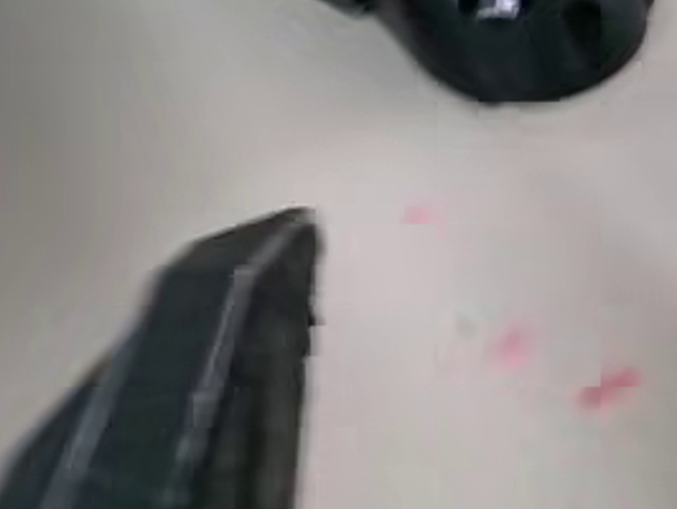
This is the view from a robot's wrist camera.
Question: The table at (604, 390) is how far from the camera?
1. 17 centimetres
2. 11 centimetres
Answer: 1

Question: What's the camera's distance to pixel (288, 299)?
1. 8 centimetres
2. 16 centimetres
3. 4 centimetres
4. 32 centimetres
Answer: 1

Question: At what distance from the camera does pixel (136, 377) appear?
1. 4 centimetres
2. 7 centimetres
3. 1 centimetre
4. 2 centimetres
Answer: 2

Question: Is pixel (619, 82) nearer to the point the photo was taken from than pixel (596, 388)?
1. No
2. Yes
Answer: 1

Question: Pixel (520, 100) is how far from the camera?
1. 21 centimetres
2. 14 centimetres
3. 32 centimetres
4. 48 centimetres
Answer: 1

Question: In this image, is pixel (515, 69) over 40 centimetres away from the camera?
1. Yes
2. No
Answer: 2

